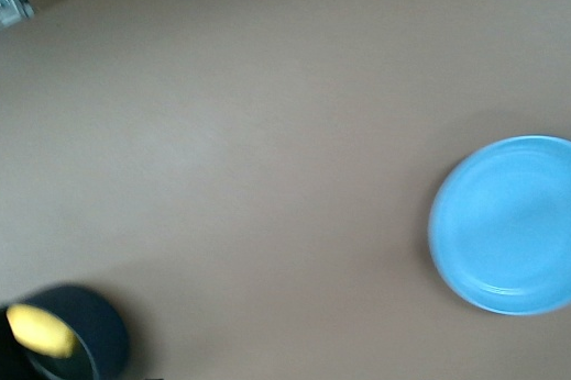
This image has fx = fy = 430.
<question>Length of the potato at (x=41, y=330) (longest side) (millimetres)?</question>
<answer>It's about 88 millimetres long.</answer>
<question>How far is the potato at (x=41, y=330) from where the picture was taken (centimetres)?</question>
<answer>Close to 49.6 centimetres.</answer>
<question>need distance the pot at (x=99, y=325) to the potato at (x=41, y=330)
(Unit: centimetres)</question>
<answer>About 6.3 centimetres.</answer>
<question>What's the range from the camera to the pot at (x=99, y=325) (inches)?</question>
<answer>Close to 20.1 inches.</answer>
